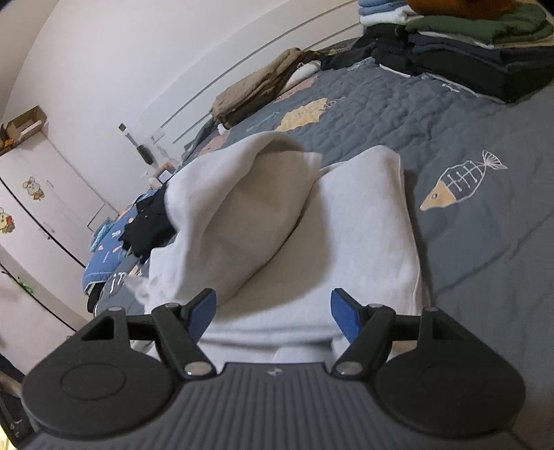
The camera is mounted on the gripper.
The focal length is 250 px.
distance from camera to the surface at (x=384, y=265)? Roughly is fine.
0.21 m
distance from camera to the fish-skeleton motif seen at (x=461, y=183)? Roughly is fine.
0.25 m
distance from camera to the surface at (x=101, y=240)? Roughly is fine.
1.18 m
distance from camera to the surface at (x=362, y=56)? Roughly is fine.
0.90 m
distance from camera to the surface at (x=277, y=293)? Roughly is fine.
0.27 m
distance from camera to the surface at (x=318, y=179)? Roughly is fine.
0.32 m
